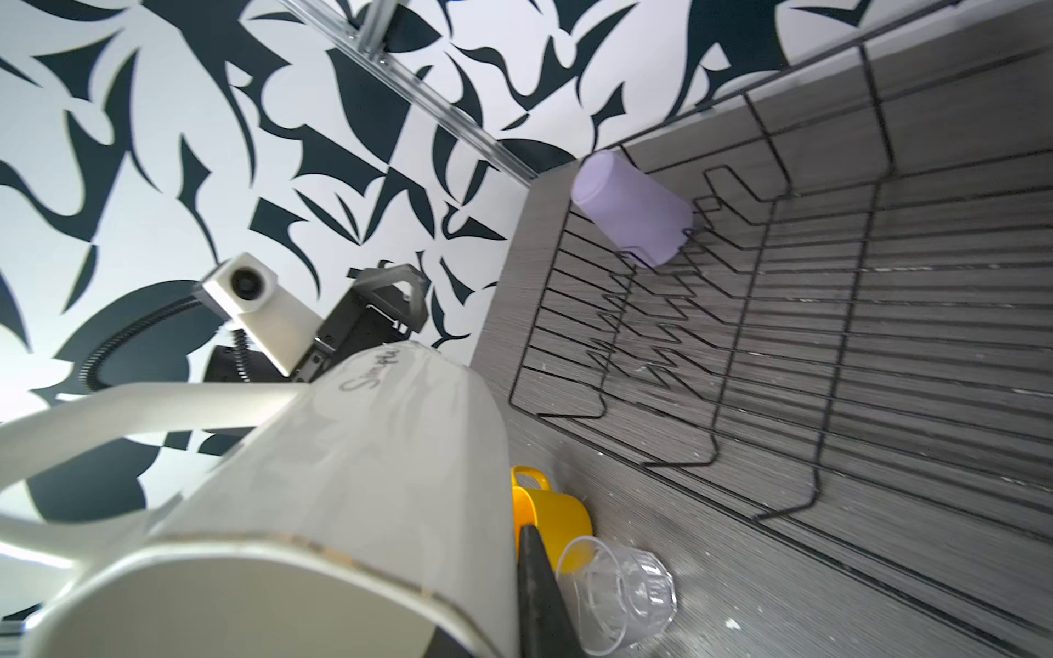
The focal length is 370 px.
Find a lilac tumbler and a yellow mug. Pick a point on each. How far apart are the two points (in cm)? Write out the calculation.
Lilac tumbler: pixel (641, 215), depth ≈ 39.1 cm
Yellow mug: pixel (550, 510), depth ≈ 40.2 cm
Offset across the image ≈ 31.3 cm
Depth offset = 40.2 - 39.1 = 1.1 cm
Distance = √(offset across the image² + depth offset²) = √(31.3² + 1.1²) = 31.3 cm
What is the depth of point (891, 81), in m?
0.339
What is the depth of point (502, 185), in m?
0.829
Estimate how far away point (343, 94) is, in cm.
65.5
